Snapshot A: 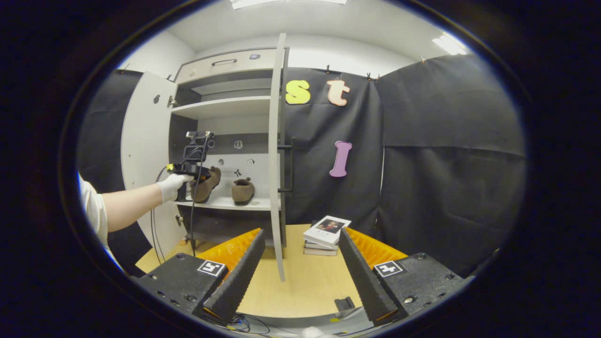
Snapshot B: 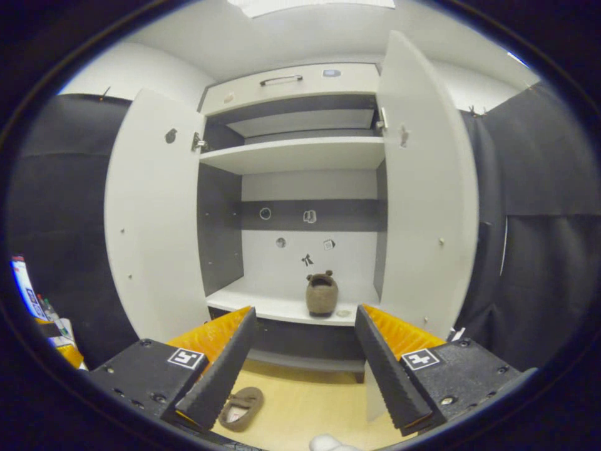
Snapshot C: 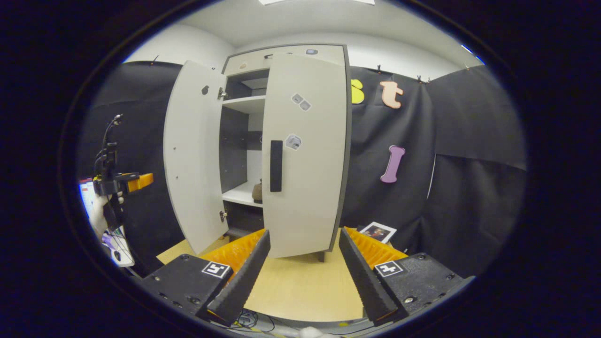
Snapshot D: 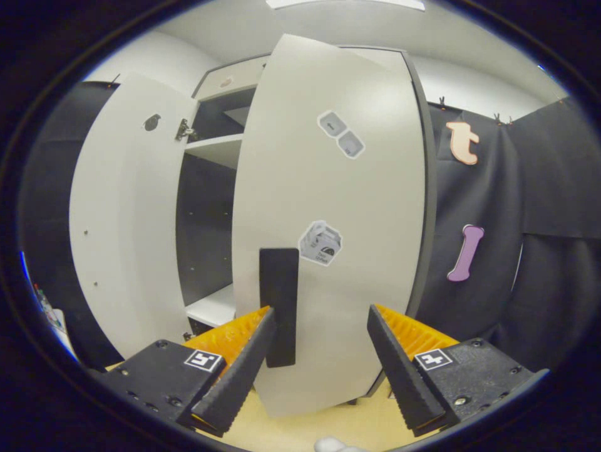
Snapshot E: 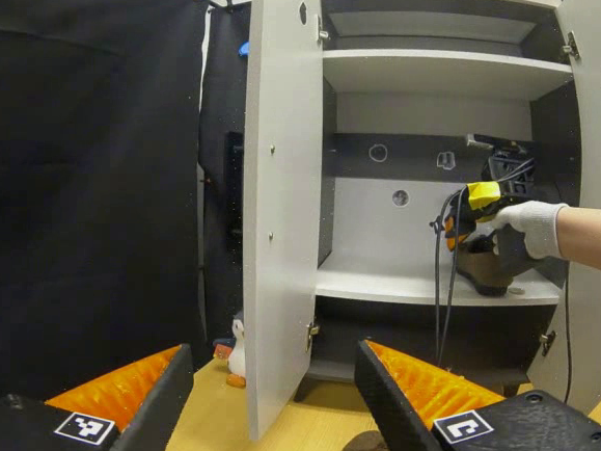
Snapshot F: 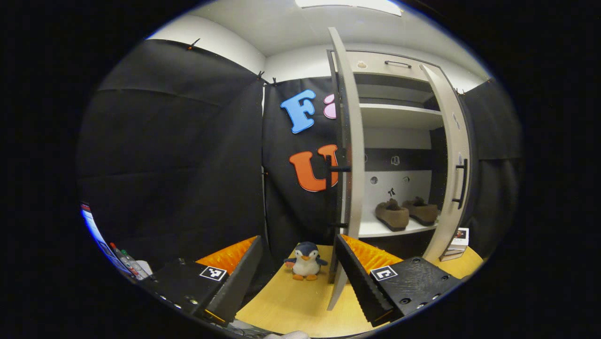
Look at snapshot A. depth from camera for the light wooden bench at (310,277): 486 mm.
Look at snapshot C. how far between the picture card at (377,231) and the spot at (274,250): 608 mm.
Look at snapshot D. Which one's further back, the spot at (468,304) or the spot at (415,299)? The spot at (468,304).
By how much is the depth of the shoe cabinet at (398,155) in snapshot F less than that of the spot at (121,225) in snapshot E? 223 mm.
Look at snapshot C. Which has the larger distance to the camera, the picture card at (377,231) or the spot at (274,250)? The picture card at (377,231).
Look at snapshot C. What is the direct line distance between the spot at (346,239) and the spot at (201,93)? 591 mm.
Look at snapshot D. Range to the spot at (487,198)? 620 mm.
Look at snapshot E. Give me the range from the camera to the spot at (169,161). 892 mm.
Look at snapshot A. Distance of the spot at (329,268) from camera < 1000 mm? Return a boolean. True
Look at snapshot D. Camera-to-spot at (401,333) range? 95 mm.
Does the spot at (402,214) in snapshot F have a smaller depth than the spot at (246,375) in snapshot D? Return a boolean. False
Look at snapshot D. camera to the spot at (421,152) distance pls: 238 mm.
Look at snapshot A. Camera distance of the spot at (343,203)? 1178 mm.
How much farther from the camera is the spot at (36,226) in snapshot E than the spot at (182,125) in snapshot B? 199 mm.
